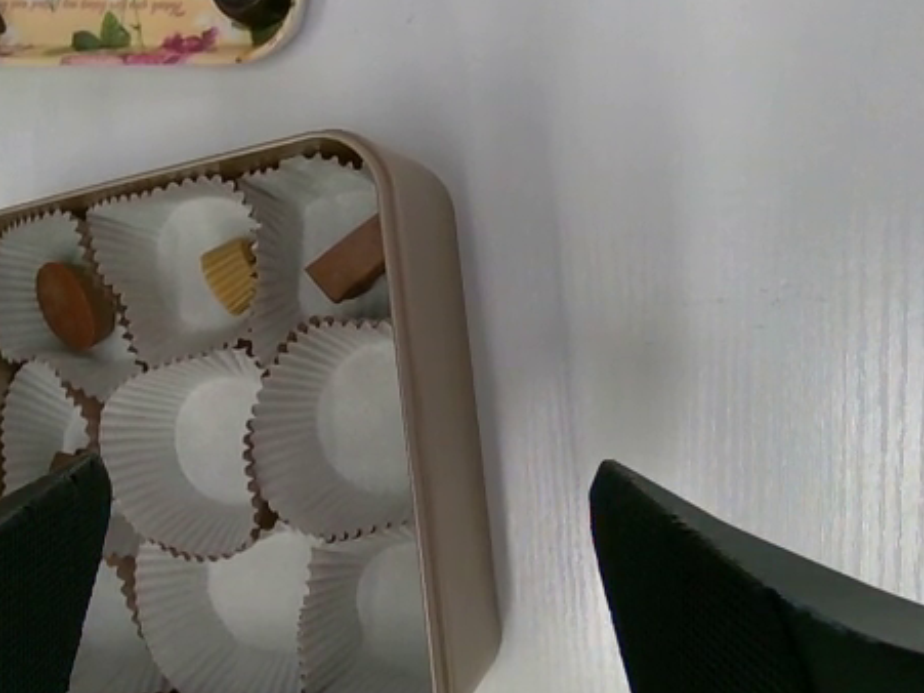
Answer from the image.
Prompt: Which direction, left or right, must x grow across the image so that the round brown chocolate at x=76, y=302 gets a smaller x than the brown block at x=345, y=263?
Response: right

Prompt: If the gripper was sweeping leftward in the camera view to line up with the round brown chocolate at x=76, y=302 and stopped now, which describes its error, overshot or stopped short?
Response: stopped short

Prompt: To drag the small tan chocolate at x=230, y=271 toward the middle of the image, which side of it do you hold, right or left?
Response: right

